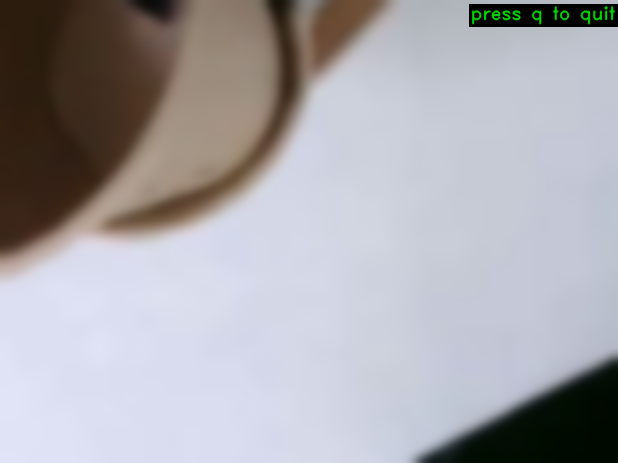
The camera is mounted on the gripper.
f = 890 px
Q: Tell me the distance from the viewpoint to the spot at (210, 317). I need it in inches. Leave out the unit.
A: 15.5
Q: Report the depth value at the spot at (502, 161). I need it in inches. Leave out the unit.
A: 15.0
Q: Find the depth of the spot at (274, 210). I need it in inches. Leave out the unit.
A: 14.8
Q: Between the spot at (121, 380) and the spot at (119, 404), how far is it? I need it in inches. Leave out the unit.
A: 0.5
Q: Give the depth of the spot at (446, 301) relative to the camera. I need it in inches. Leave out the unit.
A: 16.0
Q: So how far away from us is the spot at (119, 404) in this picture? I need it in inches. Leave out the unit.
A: 16.0
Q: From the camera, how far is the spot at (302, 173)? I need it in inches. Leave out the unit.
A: 14.6
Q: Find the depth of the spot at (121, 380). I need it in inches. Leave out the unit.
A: 15.8
